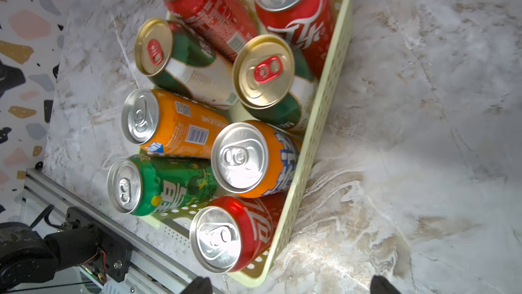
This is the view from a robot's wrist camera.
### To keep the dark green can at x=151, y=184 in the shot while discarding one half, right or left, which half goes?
right

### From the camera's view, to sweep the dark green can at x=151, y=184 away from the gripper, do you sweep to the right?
no

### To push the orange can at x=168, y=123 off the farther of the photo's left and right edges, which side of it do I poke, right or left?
left

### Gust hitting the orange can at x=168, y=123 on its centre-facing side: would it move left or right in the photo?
left

